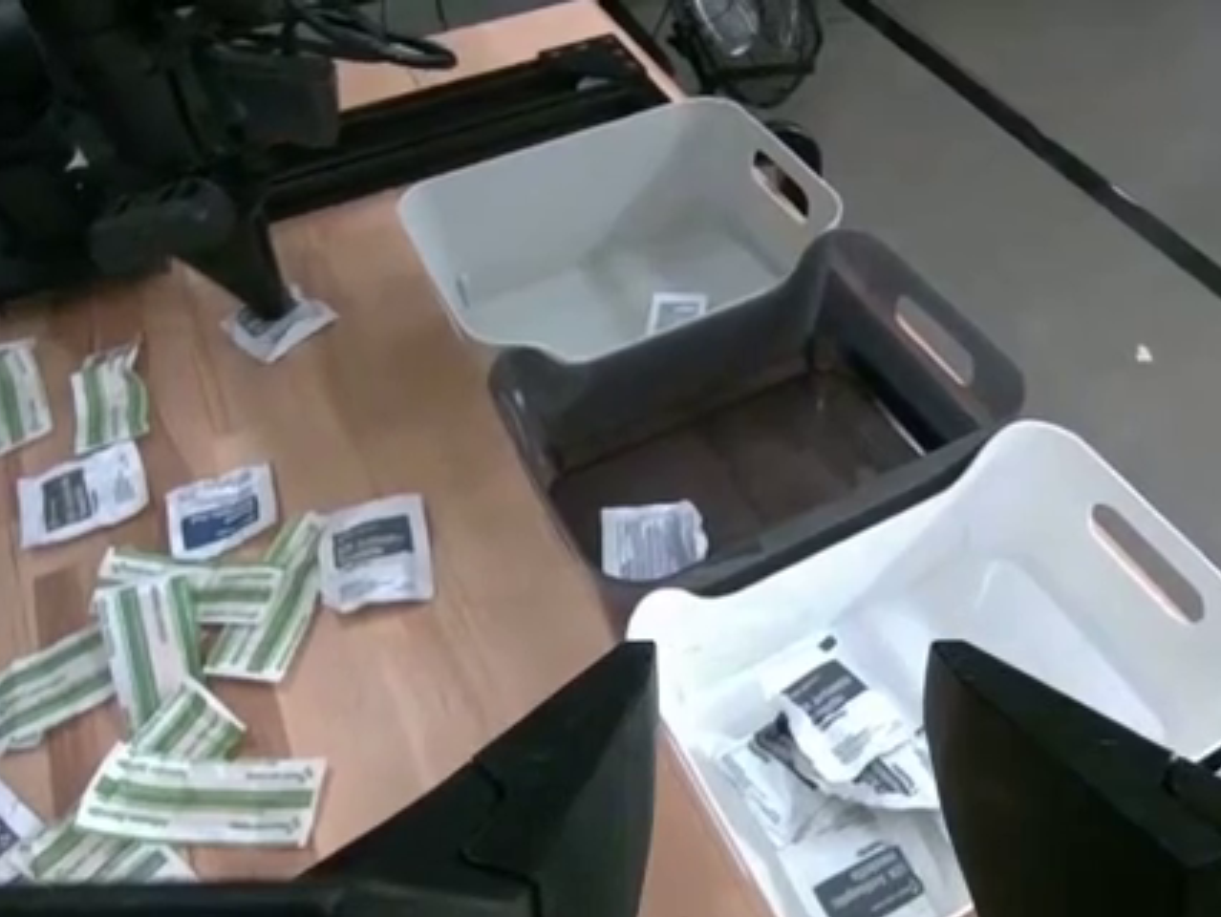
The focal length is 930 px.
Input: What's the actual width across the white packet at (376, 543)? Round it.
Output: 0.05 metres
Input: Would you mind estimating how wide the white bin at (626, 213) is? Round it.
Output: 0.10 metres
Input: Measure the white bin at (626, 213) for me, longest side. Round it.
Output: 0.21 metres
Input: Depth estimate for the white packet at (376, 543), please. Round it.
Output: 0.42 metres
